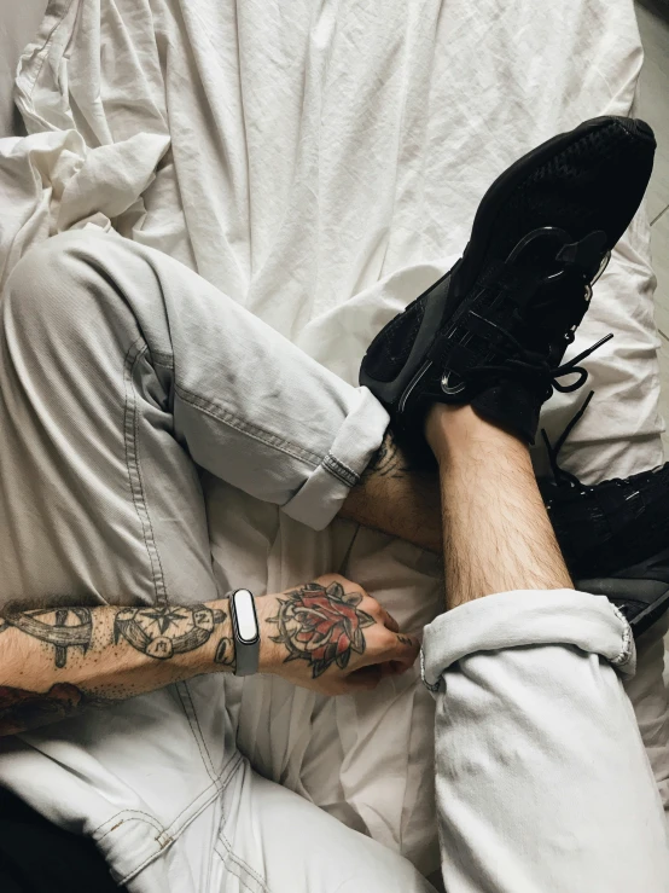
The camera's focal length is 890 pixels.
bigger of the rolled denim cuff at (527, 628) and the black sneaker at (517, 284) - the black sneaker
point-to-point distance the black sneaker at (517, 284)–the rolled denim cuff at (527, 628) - 30.0 centimetres
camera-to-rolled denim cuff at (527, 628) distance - 59.3 centimetres
